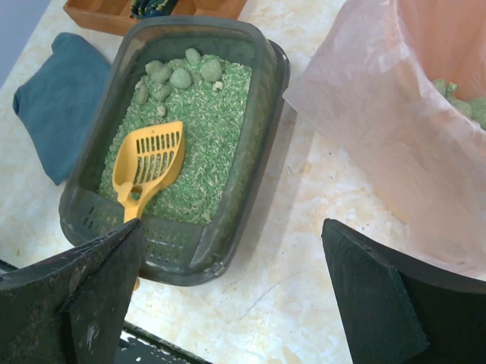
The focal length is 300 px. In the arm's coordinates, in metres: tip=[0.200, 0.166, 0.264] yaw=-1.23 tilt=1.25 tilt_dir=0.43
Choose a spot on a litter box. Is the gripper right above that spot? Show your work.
Litter box: pixel (187, 254)
Where the gripper would land: (289, 269)
Offset right in the image ≈ -0.104 m
Offset up in the image ≈ 0.012 m
Image right, in the arm's axes = (cos(yaw), sin(yaw)) = (cos(-1.23), sin(-1.23)) = (0.334, -0.942)
Image up, in the arm's axes = (-sin(yaw), cos(yaw)) = (0.942, 0.334)
Move = offset right * image right + offset up * image up = -0.104 * (0.334, -0.942) + 0.012 * (0.942, 0.334) = (-0.023, 0.102) m
New position = tip + move = (0.200, 0.166) + (-0.023, 0.102) = (0.177, 0.268) m
Distance to move = sqrt((-0.023)^2 + 0.102^2) = 0.105 m
Lined up (within 0.02 m)? 0.105 >= 0.02, so no
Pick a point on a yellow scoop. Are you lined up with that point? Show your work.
Yellow scoop: pixel (149, 161)
Where the gripper would land: (289, 269)
Offset right in the image ≈ -0.189 m
Offset up in the image ≈ 0.153 m
Image right, in the arm's axes = (cos(yaw), sin(yaw)) = (cos(-1.23), sin(-1.23)) = (0.334, -0.942)
Image up, in the arm's axes = (-sin(yaw), cos(yaw)) = (0.942, 0.334)
Move = offset right * image right + offset up * image up = -0.189 * (0.334, -0.942) + 0.153 * (0.942, 0.334) = (0.081, 0.229) m
New position = tip + move = (0.200, 0.166) + (0.081, 0.229) = (0.281, 0.395) m
Distance to move = sqrt(0.081^2 + 0.229^2) = 0.243 m
Lined up (within 0.02 m)? 0.243 >= 0.02, so no
